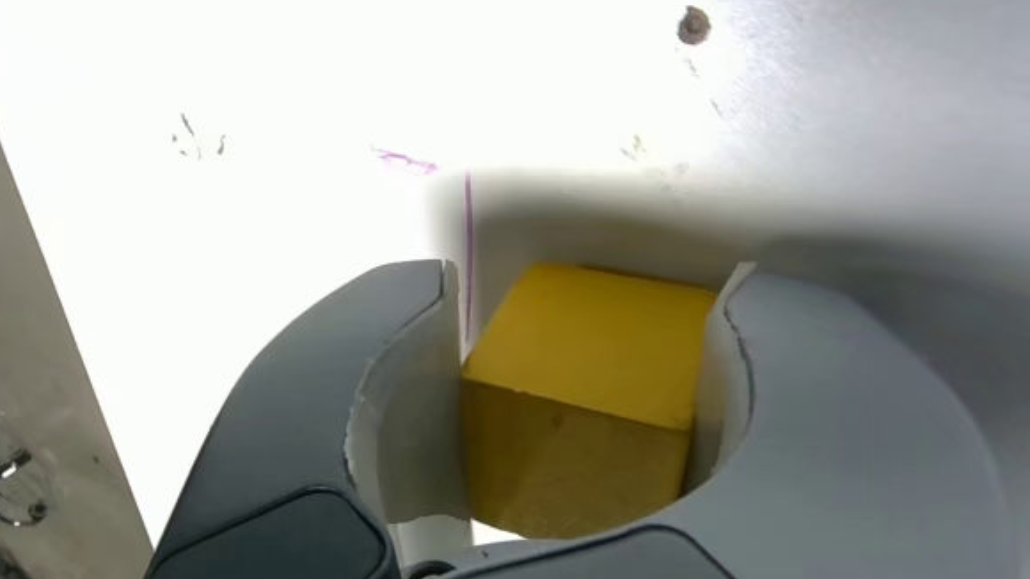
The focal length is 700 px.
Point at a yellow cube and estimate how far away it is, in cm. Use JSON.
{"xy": [581, 368], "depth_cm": 11.6}
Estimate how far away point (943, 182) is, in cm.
11.2
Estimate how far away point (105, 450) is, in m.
2.010
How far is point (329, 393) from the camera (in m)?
0.087
